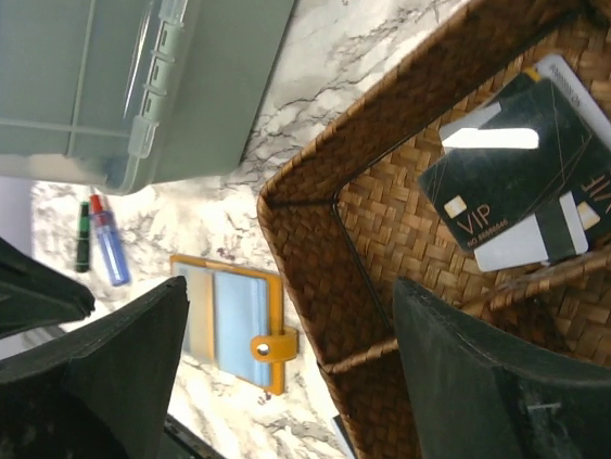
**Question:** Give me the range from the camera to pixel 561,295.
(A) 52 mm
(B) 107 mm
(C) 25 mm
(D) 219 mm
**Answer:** D

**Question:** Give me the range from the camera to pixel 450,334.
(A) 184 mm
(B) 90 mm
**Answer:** B

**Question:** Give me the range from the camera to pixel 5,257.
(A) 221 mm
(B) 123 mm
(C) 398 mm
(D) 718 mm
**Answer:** A

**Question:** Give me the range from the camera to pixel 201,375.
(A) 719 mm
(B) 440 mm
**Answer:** B

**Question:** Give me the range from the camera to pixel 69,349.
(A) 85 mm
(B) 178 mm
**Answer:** A

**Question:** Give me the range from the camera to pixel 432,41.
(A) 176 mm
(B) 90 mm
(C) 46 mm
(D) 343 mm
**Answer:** A

